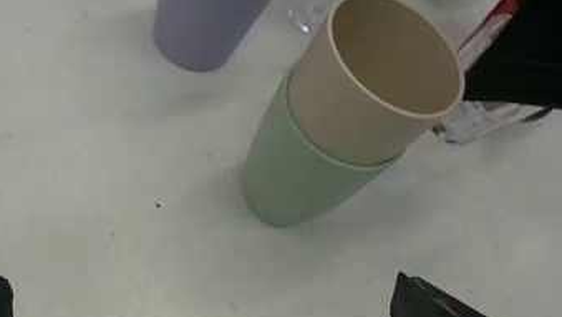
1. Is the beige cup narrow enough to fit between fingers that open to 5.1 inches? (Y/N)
Y.
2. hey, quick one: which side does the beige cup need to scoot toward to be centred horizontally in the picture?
Left.
